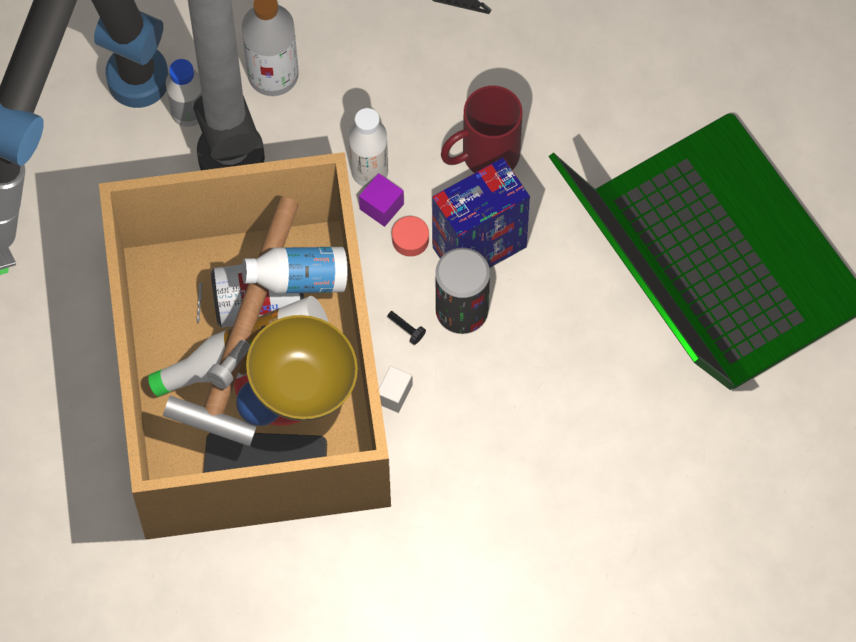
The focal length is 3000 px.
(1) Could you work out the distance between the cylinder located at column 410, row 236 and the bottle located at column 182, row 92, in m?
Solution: 0.34 meters
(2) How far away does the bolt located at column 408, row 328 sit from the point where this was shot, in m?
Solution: 3.72 meters
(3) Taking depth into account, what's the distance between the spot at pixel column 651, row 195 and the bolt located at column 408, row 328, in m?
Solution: 0.36 meters
